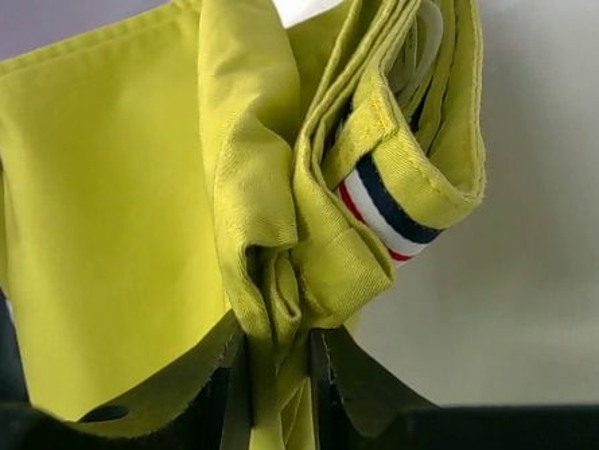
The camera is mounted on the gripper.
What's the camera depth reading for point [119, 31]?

The image puts point [119, 31] at a depth of 24.4 centimeters.

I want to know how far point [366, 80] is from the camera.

From the lens, point [366, 80] is about 14.1 centimeters away.

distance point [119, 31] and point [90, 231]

The actual distance between point [119, 31] and point [90, 231] is close to 9.2 centimeters.

